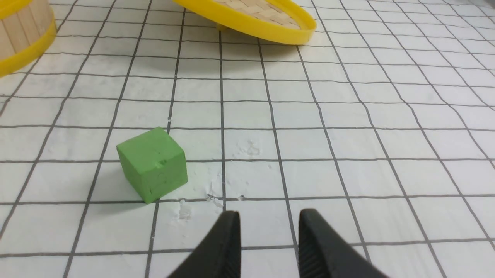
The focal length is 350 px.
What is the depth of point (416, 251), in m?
0.242
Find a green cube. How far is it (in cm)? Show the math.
Pixel: (152, 156)
Edge pixels: (140, 134), (168, 192)
Size in the image = √((168 - 140)² + (192 - 134)²) = 64 px
Real size ≈ 4.6 cm
Distance = focal length × real size / size in the image = 350 × 4.6 / 64 = 25.2 cm
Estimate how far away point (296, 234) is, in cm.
24.3
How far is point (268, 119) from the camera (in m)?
0.332
